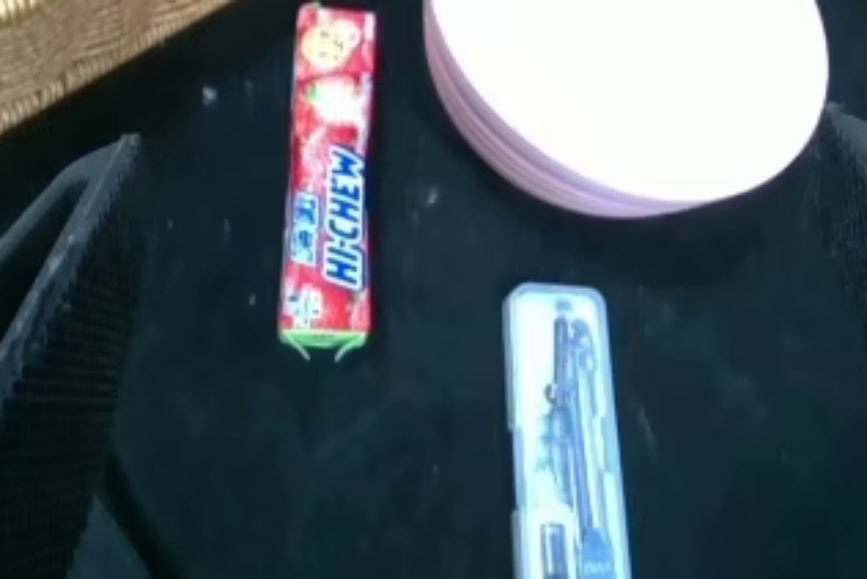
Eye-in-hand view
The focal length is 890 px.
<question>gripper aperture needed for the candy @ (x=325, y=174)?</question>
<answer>It's about 25 mm across.</answer>
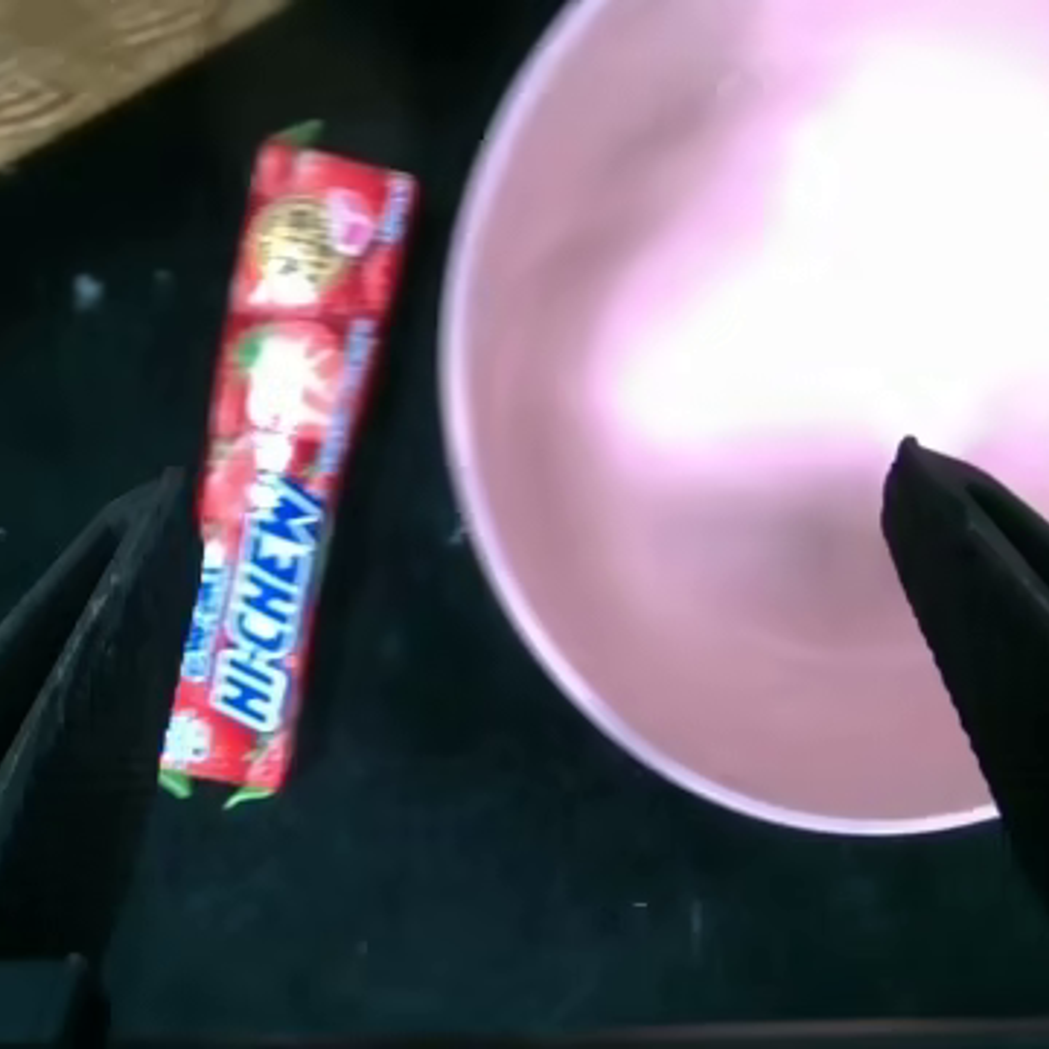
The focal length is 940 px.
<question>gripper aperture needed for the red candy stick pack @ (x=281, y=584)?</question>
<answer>It's about 25 mm across.</answer>
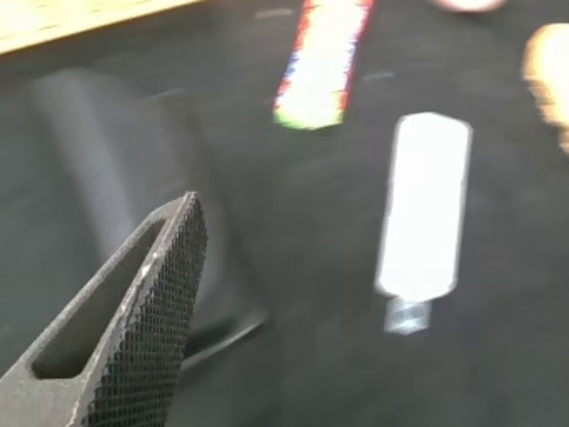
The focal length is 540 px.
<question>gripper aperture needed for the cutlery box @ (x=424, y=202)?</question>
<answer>It's about 51 mm across.</answer>
